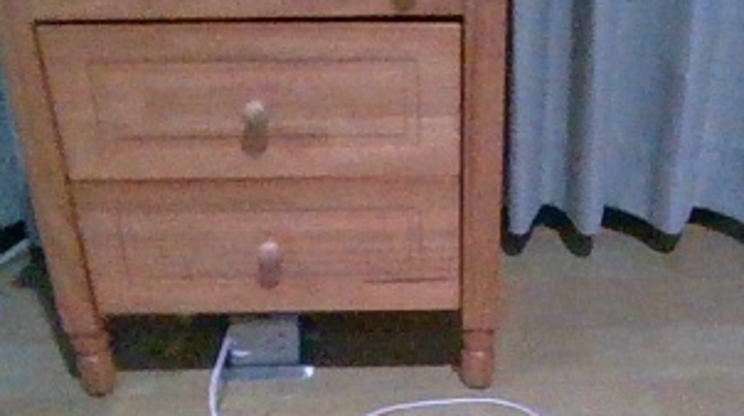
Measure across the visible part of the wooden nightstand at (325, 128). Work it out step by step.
Actual span ≈ 45.0 cm
Edge pixels: (21, 133), (503, 126)
Span in pixels = √((503 - 21)² + (133 - 126)²) = 482 px
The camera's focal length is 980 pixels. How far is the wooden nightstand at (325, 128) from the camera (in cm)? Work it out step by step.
Depth = focal length · actual span / span in pixels = 980 · 45.0 / 482 = 91.5 cm
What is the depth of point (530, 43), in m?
1.13
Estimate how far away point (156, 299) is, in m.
1.01
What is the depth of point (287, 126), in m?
0.92
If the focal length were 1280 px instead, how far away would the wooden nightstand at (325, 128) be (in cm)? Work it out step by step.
Depth = focal length · actual span / span in pixels = 1280 · 45.0 / 482 = 119.5 cm
